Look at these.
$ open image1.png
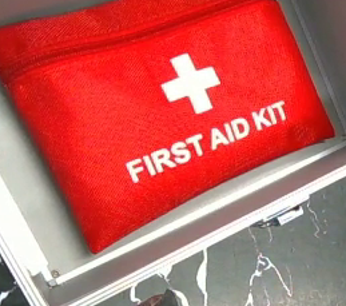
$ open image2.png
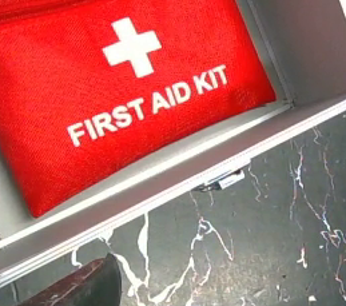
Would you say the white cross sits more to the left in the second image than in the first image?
yes
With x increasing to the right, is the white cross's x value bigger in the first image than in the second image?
yes
